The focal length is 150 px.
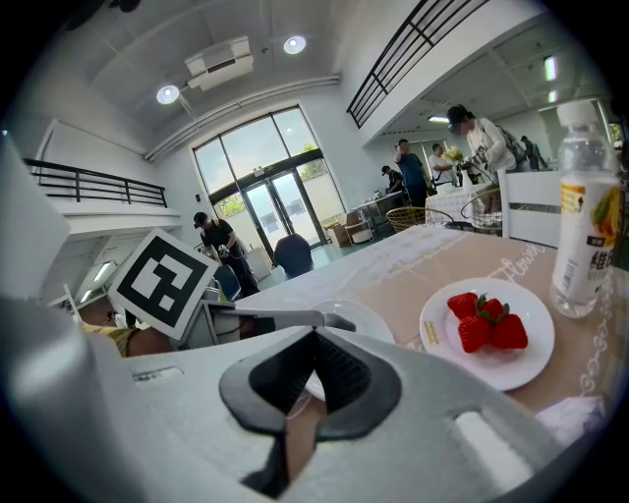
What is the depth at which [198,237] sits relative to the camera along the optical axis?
336.8 centimetres

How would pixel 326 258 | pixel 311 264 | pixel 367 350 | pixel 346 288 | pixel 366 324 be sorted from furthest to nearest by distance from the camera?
pixel 326 258, pixel 311 264, pixel 346 288, pixel 366 324, pixel 367 350

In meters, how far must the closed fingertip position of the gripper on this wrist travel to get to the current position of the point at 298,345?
0.026

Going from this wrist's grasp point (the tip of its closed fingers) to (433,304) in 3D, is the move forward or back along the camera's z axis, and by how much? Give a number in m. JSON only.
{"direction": "forward", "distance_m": 0.045}

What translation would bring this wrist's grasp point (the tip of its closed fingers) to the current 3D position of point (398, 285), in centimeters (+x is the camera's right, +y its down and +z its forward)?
(15.0, 0.5, 12.7)

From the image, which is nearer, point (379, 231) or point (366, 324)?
point (366, 324)

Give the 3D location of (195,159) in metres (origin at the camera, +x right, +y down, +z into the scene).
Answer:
(-3.543, -2.708, 3.211)

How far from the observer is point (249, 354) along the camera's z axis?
2.57 inches

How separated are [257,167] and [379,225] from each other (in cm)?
359.1

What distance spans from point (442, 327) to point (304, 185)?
14.099ft

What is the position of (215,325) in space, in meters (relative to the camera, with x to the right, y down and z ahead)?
(-0.086, 0.063, 0.105)

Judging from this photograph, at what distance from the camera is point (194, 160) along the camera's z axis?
315.4 cm

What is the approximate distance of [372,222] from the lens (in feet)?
10.008

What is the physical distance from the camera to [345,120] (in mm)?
3498

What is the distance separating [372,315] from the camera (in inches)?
7.08

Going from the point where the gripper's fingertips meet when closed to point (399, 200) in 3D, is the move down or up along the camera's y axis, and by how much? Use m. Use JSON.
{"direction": "up", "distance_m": 1.200}

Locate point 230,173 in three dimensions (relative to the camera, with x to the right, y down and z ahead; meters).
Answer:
(-2.431, -2.235, 3.593)

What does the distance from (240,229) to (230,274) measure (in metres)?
2.510

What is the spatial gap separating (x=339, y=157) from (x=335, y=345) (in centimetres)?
453.4

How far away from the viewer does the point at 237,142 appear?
11.305ft

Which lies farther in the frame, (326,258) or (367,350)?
(326,258)

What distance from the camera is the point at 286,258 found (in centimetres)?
166.4

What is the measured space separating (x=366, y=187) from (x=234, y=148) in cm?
396.9

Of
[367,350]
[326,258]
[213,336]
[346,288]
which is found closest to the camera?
[367,350]

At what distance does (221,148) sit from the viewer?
340.1 cm

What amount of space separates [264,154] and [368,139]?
2.917 meters

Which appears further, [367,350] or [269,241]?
[269,241]
